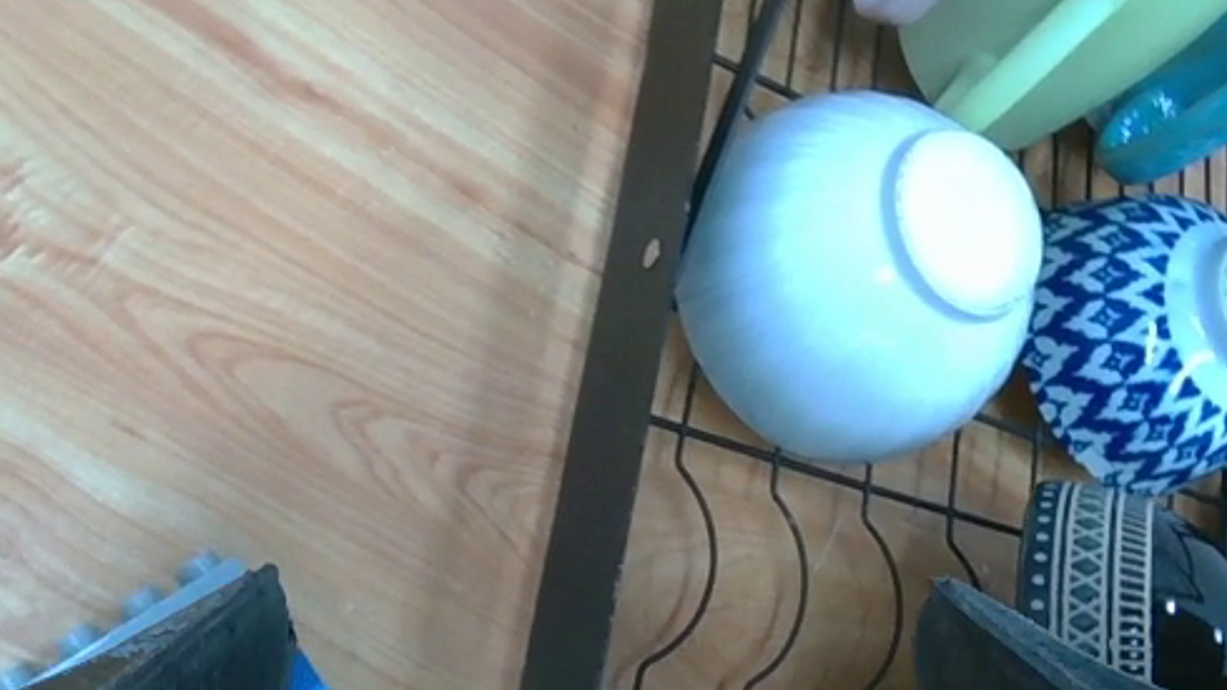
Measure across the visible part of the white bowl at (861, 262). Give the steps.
Actual size: about 10.7 cm
Edge pixels: (796, 455), (923, 106)
Size in the image = sqrt((923 - 796)^2 + (455 - 106)^2) = 371 px
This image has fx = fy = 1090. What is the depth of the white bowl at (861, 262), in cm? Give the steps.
Distance from the camera = focal length * actual size / size in the image = 1090 * 10.7 / 371 = 31.4 cm
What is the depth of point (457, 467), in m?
0.320
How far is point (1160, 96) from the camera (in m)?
0.393
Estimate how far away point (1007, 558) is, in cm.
40.6
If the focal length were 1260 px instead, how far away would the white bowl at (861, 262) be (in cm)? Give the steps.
Distance from the camera = focal length * actual size / size in the image = 1260 * 10.7 / 371 = 36.3 cm
